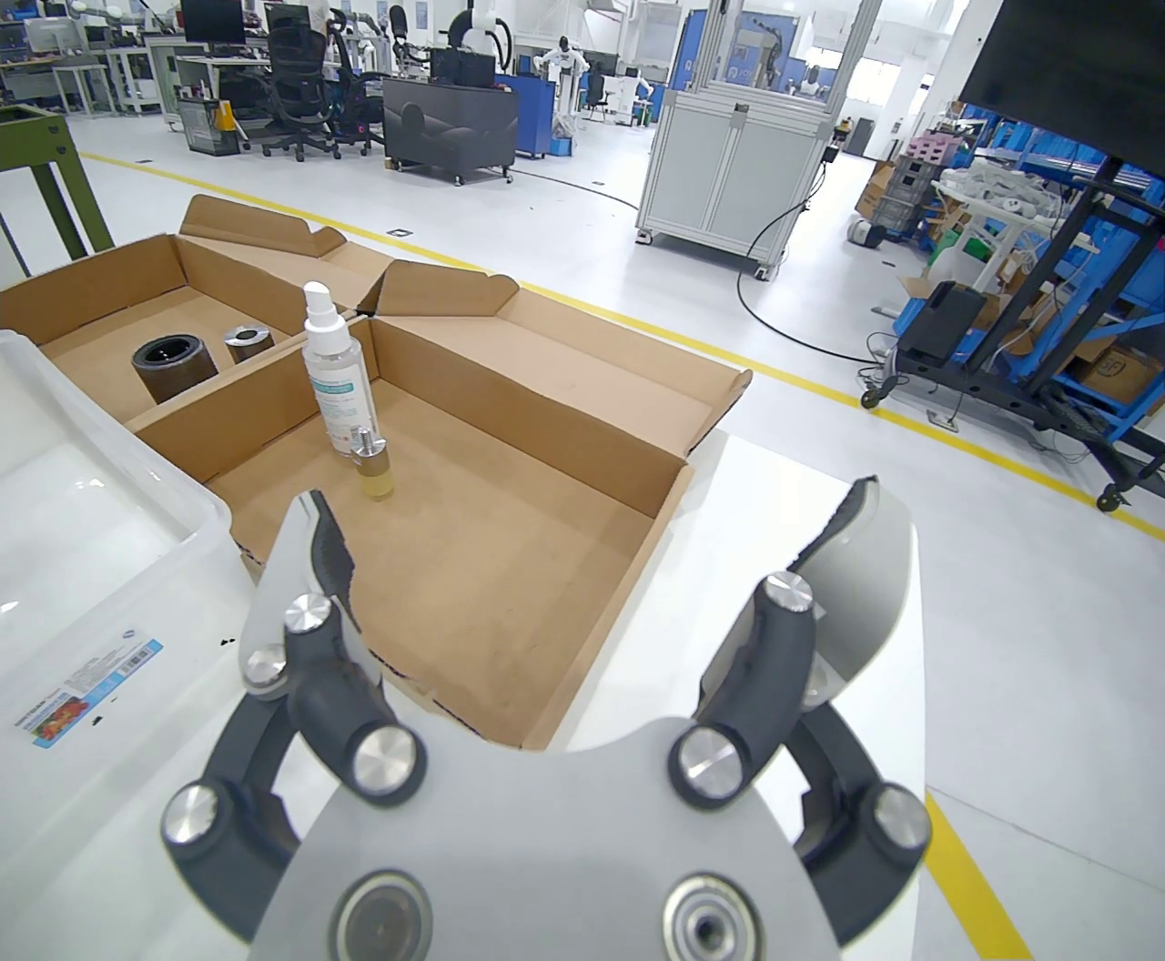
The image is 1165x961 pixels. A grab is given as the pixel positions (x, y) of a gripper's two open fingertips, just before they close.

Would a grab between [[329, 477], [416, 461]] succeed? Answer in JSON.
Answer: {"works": true}

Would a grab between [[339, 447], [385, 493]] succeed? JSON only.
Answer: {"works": false, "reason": "blocked"}

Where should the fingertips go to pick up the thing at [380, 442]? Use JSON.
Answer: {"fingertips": [[341, 472], [404, 459]]}

